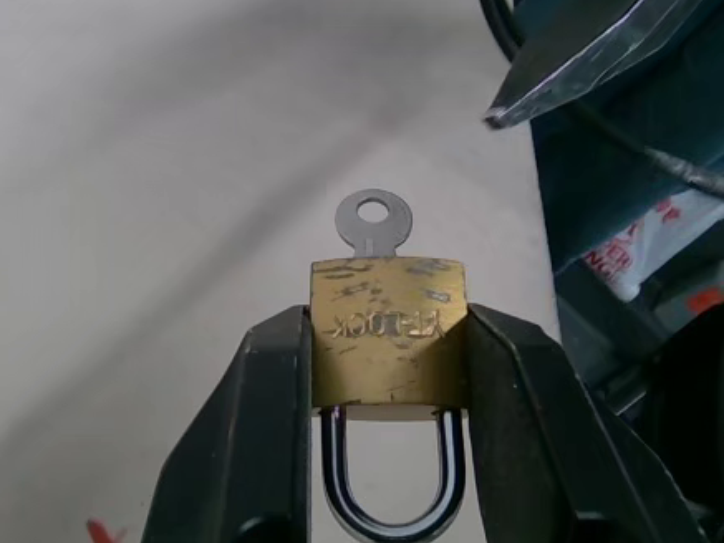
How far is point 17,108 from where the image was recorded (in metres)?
0.191

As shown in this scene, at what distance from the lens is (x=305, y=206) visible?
24.0cm

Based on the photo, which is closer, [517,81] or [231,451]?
[231,451]

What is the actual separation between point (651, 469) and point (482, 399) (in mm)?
26

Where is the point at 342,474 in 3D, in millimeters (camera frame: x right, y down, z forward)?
(-3, 26, 84)

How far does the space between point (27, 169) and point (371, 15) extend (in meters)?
0.201

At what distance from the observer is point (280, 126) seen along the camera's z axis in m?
0.253

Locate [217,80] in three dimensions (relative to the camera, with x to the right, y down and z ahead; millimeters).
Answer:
(-54, -72, 245)

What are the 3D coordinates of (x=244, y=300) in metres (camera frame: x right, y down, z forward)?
(-0.037, 0.009, 0.205)

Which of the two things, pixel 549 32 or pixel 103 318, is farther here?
pixel 103 318

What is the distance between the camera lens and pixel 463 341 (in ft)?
0.307

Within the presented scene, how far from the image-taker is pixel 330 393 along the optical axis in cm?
8.8

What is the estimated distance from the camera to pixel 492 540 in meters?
0.081

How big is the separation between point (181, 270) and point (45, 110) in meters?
0.065

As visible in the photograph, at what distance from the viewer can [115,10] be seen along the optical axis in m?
0.232

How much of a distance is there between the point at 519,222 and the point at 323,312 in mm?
240

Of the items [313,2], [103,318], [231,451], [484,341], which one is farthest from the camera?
[313,2]

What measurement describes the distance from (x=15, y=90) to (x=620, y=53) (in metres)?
0.168

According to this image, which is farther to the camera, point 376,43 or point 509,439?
point 376,43

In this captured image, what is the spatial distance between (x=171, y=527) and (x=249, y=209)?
17.2 centimetres

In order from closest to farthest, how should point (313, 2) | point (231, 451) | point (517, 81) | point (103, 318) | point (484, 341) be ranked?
point (231, 451) → point (484, 341) → point (517, 81) → point (103, 318) → point (313, 2)

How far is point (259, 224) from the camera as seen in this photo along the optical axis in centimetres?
22.3

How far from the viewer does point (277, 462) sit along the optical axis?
0.063m
